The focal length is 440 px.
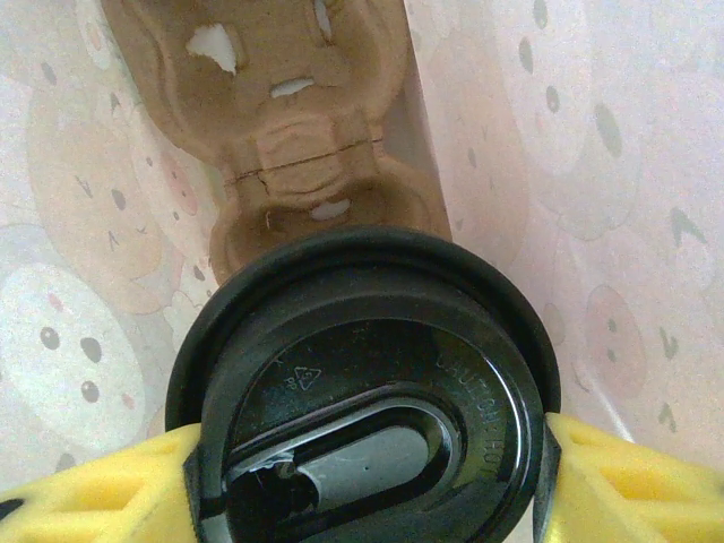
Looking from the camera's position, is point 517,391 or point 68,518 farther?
point 517,391

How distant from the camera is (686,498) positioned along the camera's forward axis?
0.065 metres

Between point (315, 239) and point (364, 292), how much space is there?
0.056ft

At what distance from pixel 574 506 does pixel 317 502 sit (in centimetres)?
4.8

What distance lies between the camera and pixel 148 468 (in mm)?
72

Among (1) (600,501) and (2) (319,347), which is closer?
(1) (600,501)

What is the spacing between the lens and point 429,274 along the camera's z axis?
9.2 cm

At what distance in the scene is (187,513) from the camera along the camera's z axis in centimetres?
7.5

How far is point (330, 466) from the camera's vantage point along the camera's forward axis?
0.087 meters

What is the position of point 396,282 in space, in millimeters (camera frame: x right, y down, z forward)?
(6, 2, 85)

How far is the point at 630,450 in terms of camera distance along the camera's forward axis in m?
0.074

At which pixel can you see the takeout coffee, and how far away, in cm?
[362, 385], 8.5 cm

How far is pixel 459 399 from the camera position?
8.7 centimetres

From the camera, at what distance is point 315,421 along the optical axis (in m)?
0.084

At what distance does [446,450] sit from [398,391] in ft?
0.055

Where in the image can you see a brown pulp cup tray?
(283,125)

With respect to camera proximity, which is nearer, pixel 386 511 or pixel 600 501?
pixel 600 501

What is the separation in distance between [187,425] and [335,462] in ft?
0.101

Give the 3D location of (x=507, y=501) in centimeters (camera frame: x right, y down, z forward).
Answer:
(3.0, 4.9, 9.3)
